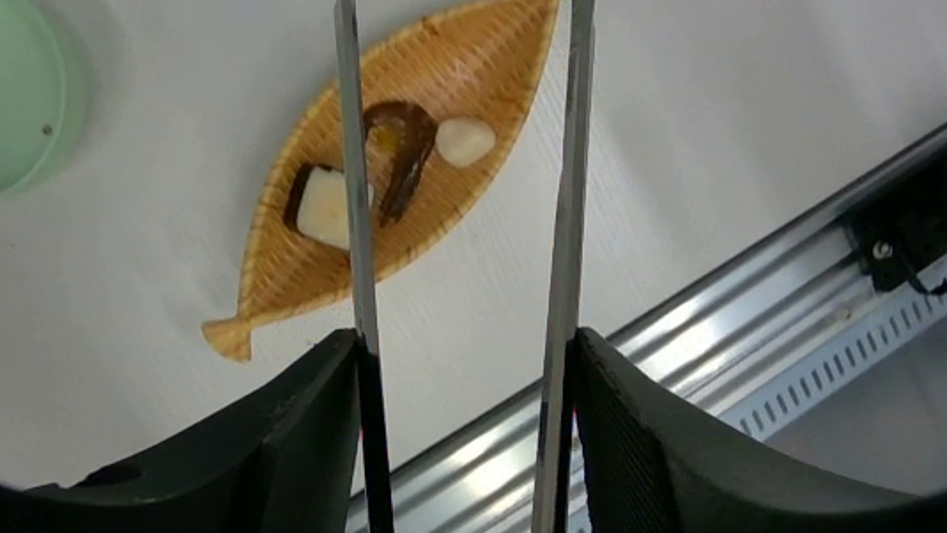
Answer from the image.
Question: What distance along the pointing axis separates the jaws from the food located at [462, 139]? Roughly is fine.
Answer: That'd be 23cm.

Question: If I'm looking through this camera, how far away is the orange leaf-shaped tray located at [471, 59]? Roughly is fine.
Answer: About 42cm.

